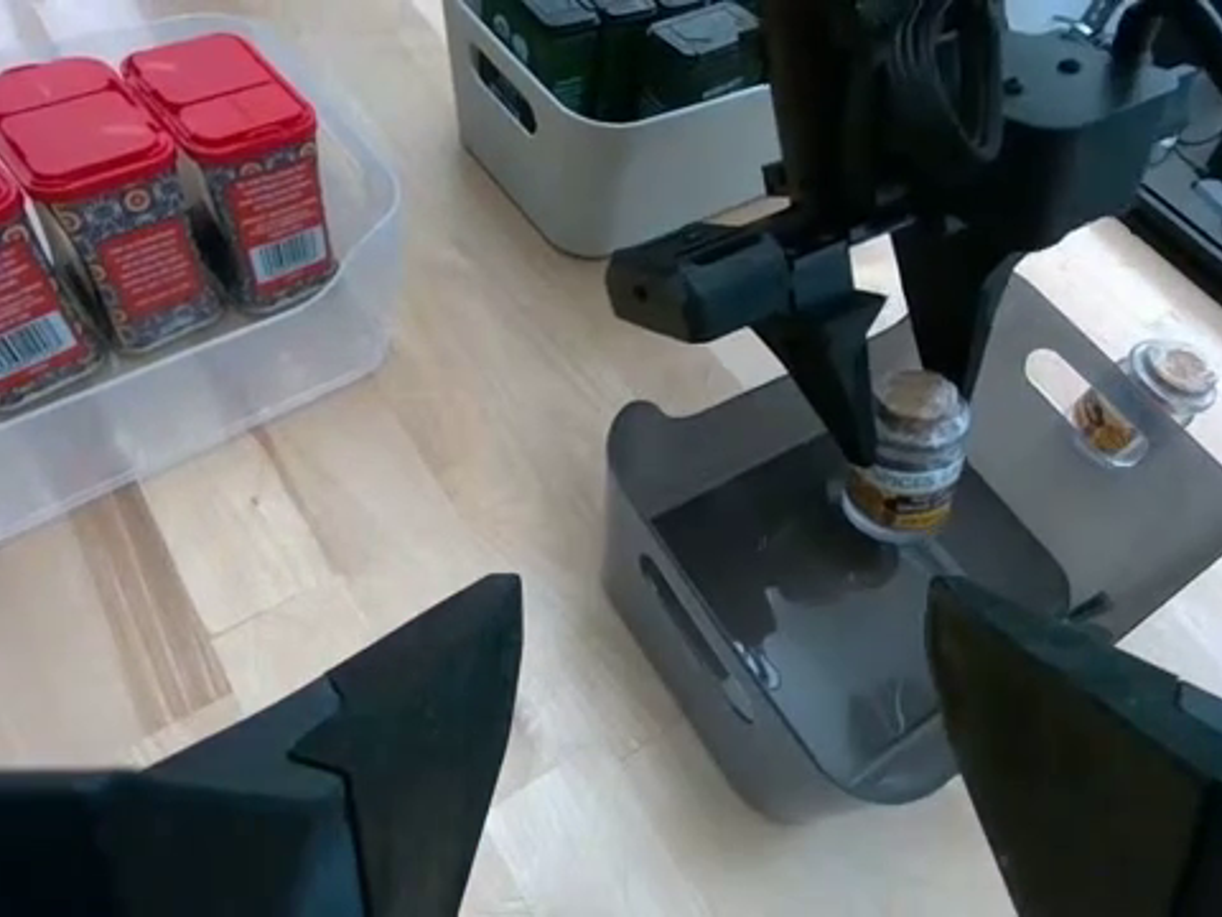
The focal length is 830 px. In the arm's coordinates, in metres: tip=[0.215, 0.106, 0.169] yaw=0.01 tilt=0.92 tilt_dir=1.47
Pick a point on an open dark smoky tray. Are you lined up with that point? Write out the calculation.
Open dark smoky tray: pixel (1151, 523)
Where the gripper would land if lowered vertically: (601, 820)
Gap right in the picture: about 0.198 m
Gap up in the picture: about 0.100 m
Picture right, in the arm's axes = (cos(yaw), sin(yaw)) = (cos(0.01), sin(0.01)) = (1.000, 0.010)
Picture up, in the arm's axes = (-sin(yaw), cos(yaw)) = (-0.010, 1.000)
Move = gap right * picture right + gap up * picture up = 0.198 * (1.000, 0.010) + 0.100 * (-0.010, 1.000) = (0.197, 0.102) m
Goal = tip + move = (0.215, 0.106) + (0.197, 0.102) = (0.412, 0.208) m
Length of the move = sqrt(0.197^2 + 0.102^2) = 0.222 m
Lined up (within 0.02 m)? 0.222 >= 0.02, so no
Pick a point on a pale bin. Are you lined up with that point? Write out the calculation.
Pale bin: pixel (591, 179)
Where the gripper would land if lowered vertically: (601, 820)
Gap right in the picture: about -0.017 m
Gap up in the picture: about 0.250 m
Picture right, in the arm's axes = (cos(yaw), sin(yaw)) = (cos(0.01), sin(0.01)) = (1.000, 0.010)
Picture up, in the arm's axes = (-sin(yaw), cos(yaw)) = (-0.010, 1.000)
Move = gap right * picture right + gap up * picture up = -0.017 * (1.000, 0.010) + 0.250 * (-0.010, 1.000) = (-0.019, 0.250) m
Goal = tip + move = (0.215, 0.106) + (-0.019, 0.250) = (0.196, 0.356) m
Length of the move = sqrt((-0.019)^2 + 0.250^2) = 0.251 m
Lined up (within 0.02 m)? 0.251 >= 0.02, so no
